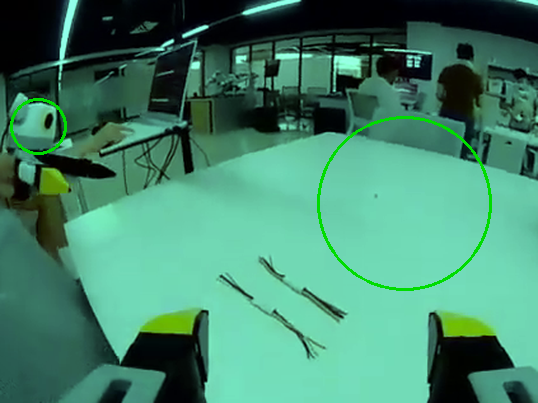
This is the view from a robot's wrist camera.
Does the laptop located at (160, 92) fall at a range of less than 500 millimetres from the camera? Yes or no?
no
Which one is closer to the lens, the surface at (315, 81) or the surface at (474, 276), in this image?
the surface at (474, 276)
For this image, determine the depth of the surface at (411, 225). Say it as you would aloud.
four hundred sixty-seven millimetres
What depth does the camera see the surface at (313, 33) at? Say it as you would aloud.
four thousand five hundred ninety-eight millimetres
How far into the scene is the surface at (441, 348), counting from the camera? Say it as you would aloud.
sixty-eight millimetres
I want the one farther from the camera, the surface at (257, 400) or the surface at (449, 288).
the surface at (449, 288)
